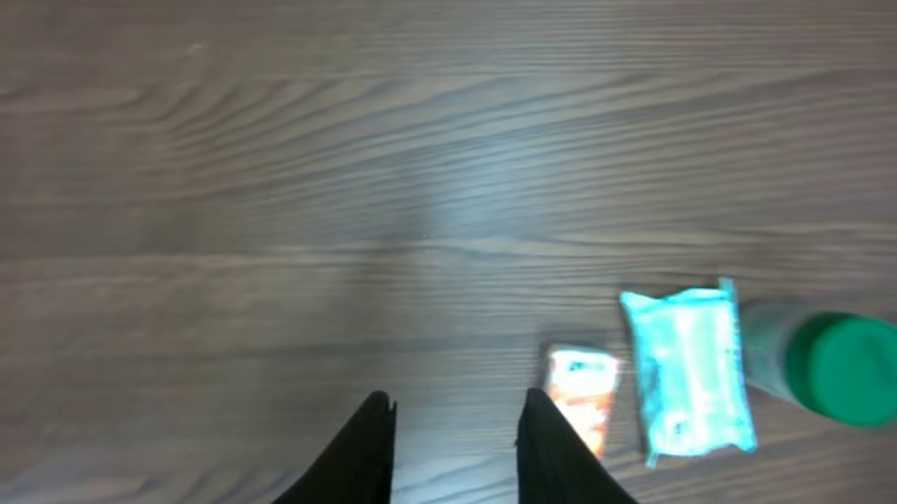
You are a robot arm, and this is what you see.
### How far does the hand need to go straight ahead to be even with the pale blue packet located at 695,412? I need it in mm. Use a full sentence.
The forward offset of the pale blue packet located at 695,412 from the gripper's fingertips along the gripper's axis is 174mm.

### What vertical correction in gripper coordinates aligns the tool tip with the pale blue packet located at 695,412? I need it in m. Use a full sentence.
The TCP, moving up or down in the gripper's frame to center on the pale blue packet located at 695,412, needs to go 0.176m down.

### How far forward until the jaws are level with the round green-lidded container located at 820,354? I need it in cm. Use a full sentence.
Along where the gripper points, the separation between its tips and the round green-lidded container located at 820,354 is 14.4cm.

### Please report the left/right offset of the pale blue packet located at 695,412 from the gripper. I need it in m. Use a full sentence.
The sideways correction needed to align the end effector with the pale blue packet located at 695,412 is 0.179m to the right.

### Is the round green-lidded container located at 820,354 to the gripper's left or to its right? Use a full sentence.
In the photo, the round green-lidded container located at 820,354 is found to the right of the gripper.

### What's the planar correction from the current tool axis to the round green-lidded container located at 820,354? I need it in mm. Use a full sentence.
The sideways and vertical offset from the gripper's axis to the round green-lidded container located at 820,354 is 221mm to the right and 100mm down.

